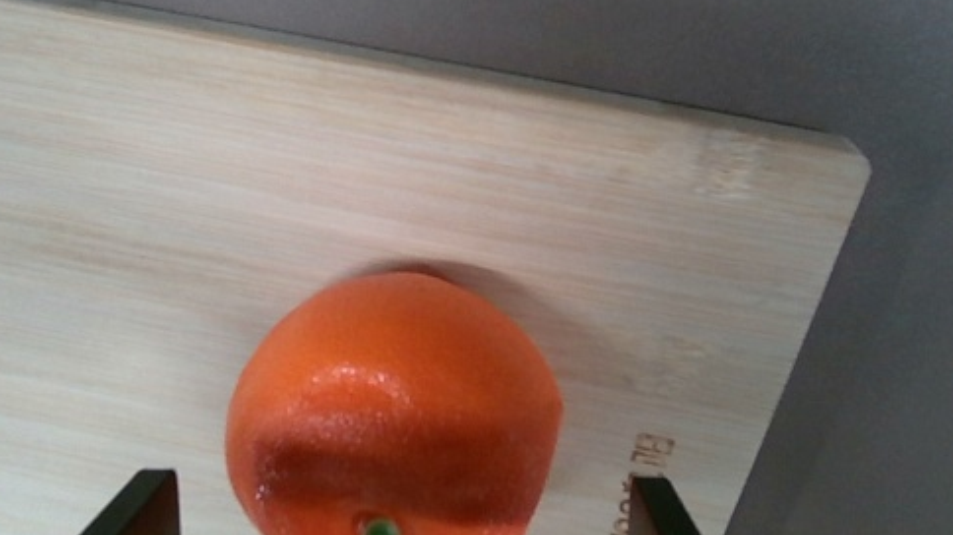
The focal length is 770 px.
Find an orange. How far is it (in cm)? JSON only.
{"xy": [396, 406], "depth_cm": 14.7}
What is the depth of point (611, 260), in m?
0.184
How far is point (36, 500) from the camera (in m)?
0.240
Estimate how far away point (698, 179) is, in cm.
17.4
